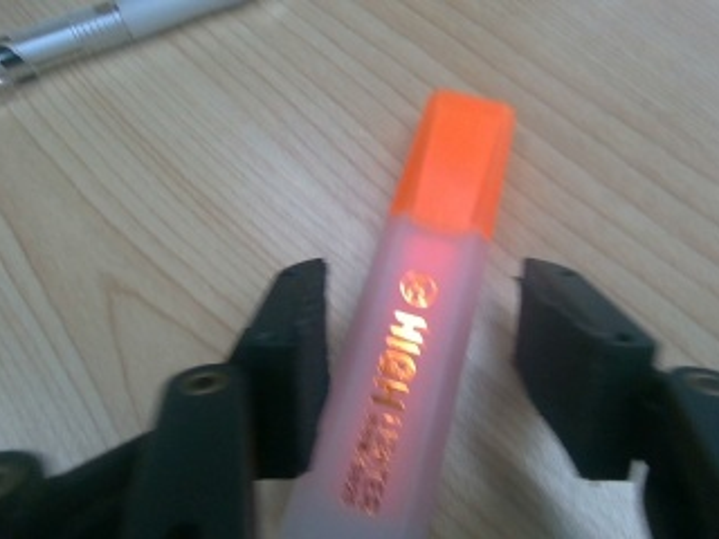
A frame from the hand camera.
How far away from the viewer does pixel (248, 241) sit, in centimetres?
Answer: 12.3 centimetres
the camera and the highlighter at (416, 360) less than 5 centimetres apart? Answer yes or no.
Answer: no
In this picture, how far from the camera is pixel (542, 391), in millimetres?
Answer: 83 millimetres
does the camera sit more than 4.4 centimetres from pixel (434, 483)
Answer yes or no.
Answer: yes
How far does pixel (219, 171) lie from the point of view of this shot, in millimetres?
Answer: 132 millimetres
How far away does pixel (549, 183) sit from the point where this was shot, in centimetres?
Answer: 12.7 centimetres
